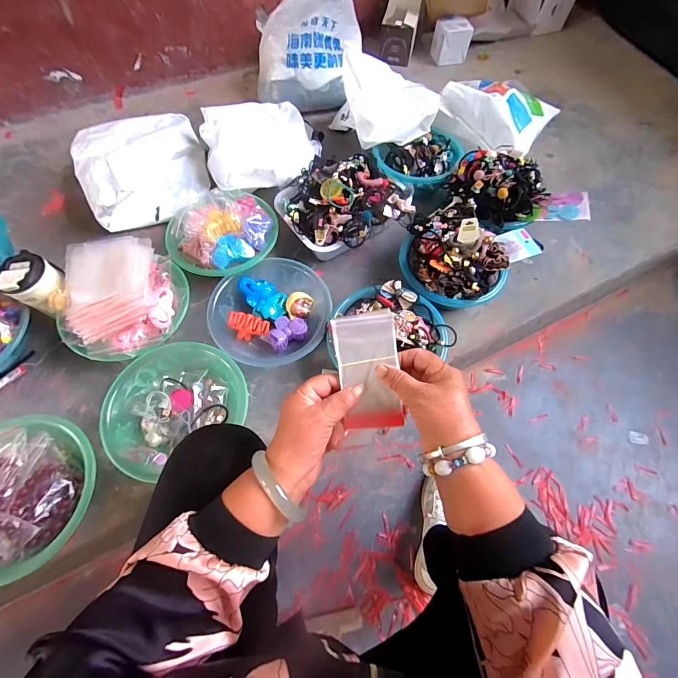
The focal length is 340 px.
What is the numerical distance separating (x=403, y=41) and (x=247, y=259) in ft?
3.315

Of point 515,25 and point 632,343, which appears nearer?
point 632,343

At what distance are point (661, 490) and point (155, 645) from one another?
1.052 m

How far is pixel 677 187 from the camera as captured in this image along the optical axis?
0.968m

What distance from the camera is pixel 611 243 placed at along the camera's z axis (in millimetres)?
874

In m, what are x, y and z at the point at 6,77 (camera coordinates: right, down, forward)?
(-0.911, -0.718, 0.926)

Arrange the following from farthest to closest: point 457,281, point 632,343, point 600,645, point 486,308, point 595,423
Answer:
point 632,343 > point 595,423 > point 486,308 > point 457,281 > point 600,645

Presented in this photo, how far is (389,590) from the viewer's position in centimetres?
68.6

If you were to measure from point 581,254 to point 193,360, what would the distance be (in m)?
0.958

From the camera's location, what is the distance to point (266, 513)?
299mm

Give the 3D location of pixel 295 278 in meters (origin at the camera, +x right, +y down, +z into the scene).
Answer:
(-0.097, -0.133, 0.744)

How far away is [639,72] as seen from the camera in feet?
4.101

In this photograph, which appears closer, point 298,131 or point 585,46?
point 298,131

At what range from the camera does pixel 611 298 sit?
1017mm

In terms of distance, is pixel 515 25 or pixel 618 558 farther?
pixel 515 25

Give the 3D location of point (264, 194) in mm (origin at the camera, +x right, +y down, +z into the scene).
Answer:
(-188, -366, 857)

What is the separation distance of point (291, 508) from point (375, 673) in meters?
0.129

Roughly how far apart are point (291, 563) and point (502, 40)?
73.09 inches

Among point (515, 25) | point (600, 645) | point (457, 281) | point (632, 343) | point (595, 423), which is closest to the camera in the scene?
point (600, 645)

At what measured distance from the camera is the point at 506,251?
0.723 metres

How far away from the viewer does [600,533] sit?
74.1 cm

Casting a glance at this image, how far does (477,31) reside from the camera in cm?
124.9

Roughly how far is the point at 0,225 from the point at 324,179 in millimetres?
714
